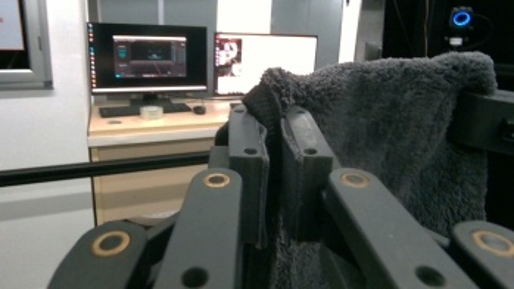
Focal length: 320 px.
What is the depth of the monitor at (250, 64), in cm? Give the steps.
Physical size ≈ 60.7 cm
Edges: (214, 64), (314, 64)
Apparent size = 314 - 214 = 100 px
Depth = focal length · physical size / apparent size = 320 · 60.7 / 100 = 194.2 cm
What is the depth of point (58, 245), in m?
1.282
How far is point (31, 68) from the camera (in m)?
1.112
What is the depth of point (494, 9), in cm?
124.8
